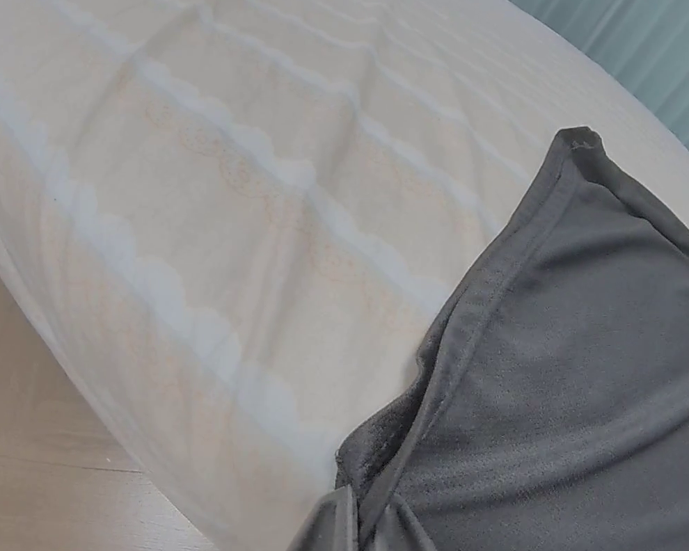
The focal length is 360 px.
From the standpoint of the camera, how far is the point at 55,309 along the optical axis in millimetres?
136

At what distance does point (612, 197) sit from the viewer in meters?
0.251

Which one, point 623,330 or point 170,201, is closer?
point 170,201

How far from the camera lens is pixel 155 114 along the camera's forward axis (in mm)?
160

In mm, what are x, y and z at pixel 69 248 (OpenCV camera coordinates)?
(-111, -13, 126)

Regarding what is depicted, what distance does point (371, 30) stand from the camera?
307 mm

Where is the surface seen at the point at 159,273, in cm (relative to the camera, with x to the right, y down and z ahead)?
(-6.7, -0.2, 12.3)

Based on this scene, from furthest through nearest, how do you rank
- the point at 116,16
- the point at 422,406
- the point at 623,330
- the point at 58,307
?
the point at 116,16 > the point at 623,330 > the point at 58,307 > the point at 422,406

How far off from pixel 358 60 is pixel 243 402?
25.0 centimetres

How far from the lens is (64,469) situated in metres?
0.371

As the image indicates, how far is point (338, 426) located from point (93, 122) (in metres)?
0.175

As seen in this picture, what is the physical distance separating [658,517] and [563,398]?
8.0 centimetres

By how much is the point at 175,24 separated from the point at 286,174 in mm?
168

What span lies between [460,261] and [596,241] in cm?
11.1

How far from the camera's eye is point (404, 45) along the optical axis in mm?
310

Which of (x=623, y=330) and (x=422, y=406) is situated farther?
(x=623, y=330)

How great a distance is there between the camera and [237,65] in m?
0.202

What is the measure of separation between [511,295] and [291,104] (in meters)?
0.151

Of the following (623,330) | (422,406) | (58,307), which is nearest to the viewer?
(422,406)

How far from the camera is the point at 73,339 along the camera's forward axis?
0.134m

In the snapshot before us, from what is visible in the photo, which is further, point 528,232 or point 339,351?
point 528,232

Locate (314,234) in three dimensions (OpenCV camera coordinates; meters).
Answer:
(-0.012, -0.017, 0.148)

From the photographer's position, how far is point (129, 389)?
12.2 cm
